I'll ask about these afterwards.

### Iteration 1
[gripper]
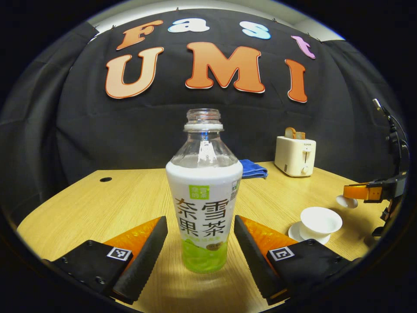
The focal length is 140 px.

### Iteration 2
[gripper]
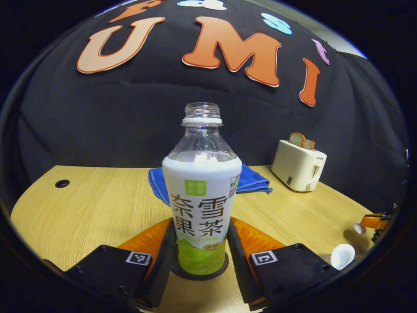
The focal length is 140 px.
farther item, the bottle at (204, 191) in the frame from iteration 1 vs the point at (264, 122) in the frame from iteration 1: point at (264, 122) in the frame from iteration 1

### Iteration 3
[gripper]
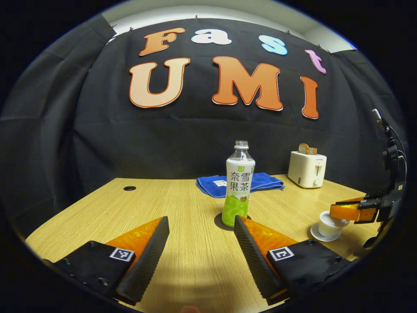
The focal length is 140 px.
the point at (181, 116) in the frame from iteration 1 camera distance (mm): 583
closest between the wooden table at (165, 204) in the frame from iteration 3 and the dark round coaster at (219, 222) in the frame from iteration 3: dark round coaster

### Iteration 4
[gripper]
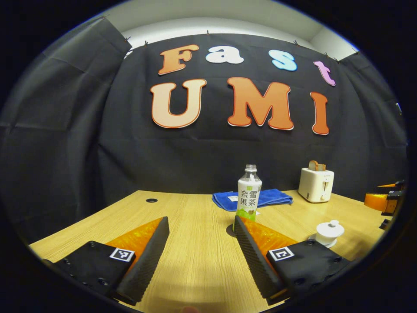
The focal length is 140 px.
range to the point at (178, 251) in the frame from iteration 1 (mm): 178
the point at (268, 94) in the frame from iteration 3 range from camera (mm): 611
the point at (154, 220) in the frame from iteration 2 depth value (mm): 252
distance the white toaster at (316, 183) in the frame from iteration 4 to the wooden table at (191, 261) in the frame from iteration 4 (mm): 630
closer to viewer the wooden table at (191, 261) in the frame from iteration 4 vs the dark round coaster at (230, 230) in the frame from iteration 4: wooden table
